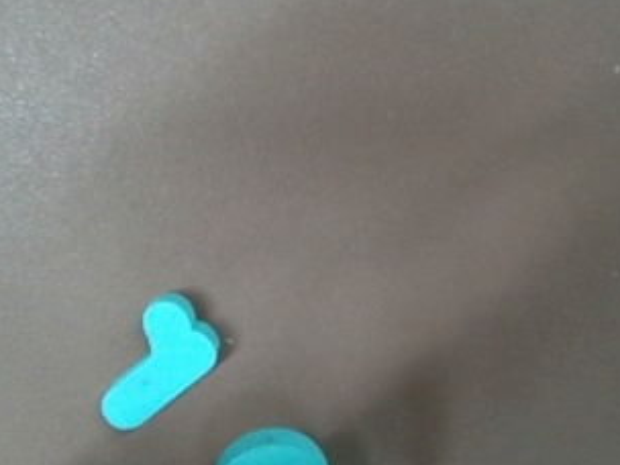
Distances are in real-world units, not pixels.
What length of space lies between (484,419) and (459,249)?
36 mm

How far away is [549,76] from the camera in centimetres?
14.7

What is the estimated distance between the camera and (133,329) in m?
0.155

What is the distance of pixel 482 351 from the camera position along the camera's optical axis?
15.6 centimetres

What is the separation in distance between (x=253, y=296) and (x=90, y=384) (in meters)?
0.037

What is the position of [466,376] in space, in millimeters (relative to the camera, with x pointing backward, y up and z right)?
(-157, -29, 32)

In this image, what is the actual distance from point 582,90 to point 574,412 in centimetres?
6.5

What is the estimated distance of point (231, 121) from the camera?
148mm

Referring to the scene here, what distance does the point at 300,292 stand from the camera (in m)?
0.154

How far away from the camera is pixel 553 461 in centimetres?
16.0

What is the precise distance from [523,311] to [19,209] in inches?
3.90

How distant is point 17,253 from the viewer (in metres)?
0.152

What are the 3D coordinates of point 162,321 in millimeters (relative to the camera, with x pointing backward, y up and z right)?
(-148, -17, -27)

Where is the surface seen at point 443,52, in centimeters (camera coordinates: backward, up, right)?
(-14.6, 3.3, 2.5)

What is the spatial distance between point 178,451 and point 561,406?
7.9 cm

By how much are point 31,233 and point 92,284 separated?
15mm

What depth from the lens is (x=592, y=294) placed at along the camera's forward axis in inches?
6.07

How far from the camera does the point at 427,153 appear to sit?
0.149 metres
